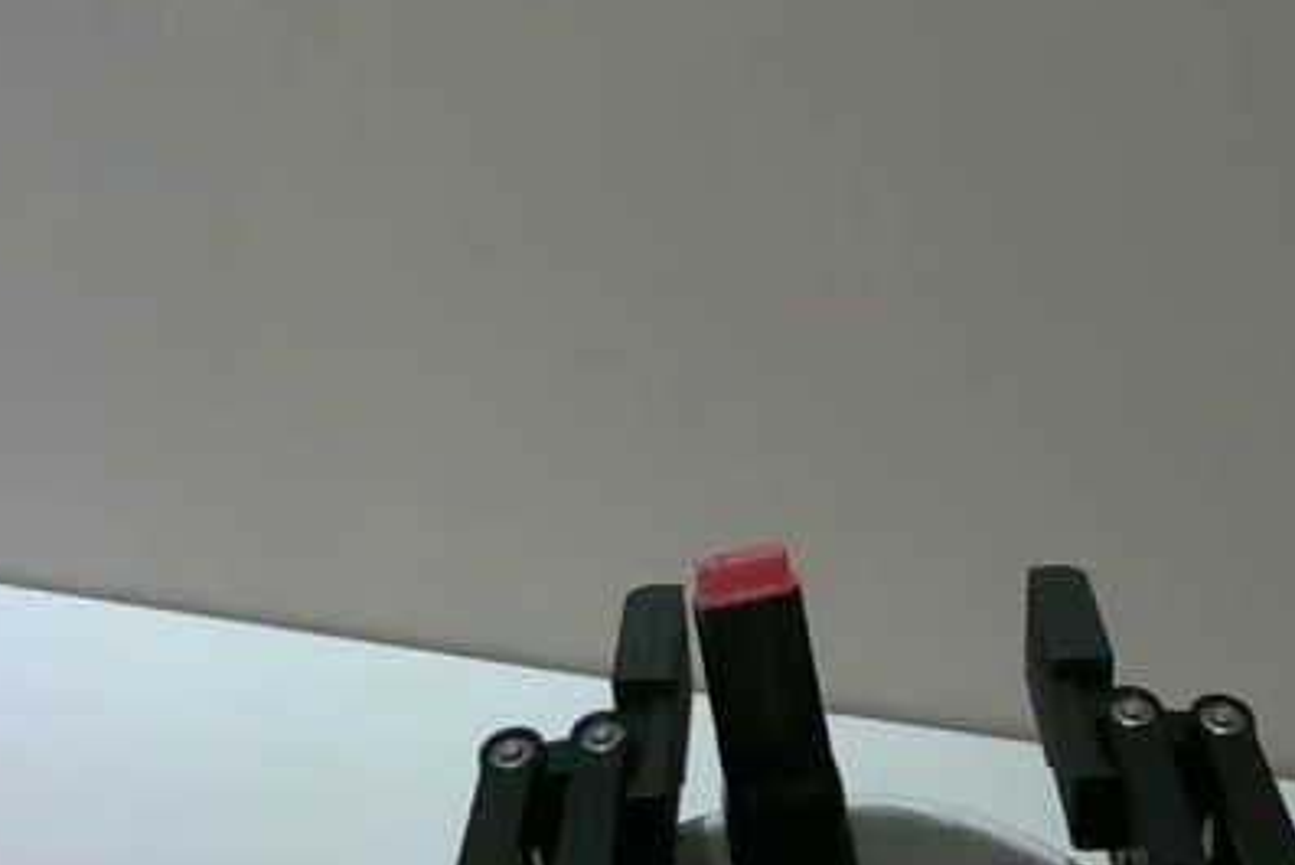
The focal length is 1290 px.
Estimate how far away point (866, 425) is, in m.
0.317
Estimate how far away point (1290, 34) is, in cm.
26.1
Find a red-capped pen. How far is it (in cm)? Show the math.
Position in the image: (751, 690)
Opposite edges: (715, 733), (822, 716)
Apparent size = √((822 − 715)² + (733 − 716)²) = 108 px
Real size ≈ 1.3 cm
Depth = focal length × real size / apparent size = 1290 × 1.3 / 108 = 15.5 cm
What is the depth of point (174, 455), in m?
0.372
